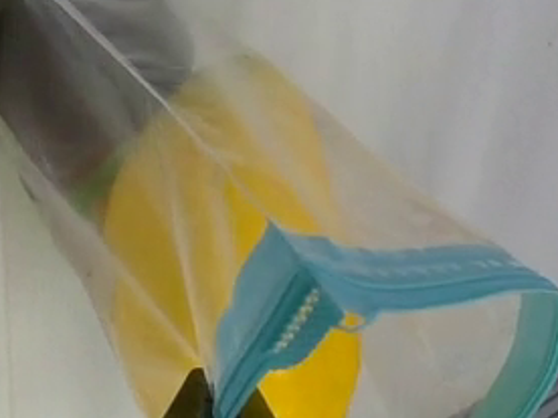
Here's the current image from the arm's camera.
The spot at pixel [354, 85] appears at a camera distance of 40.1 centimeters.
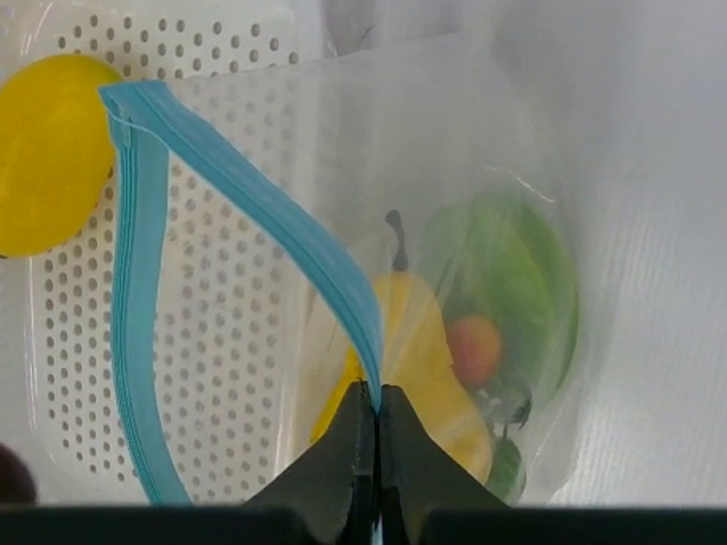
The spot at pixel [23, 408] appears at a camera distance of 39.2 centimeters.
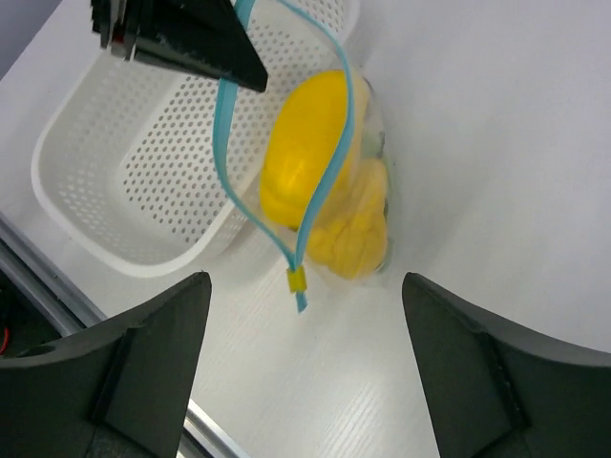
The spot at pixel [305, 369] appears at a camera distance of 35.7 centimeters.
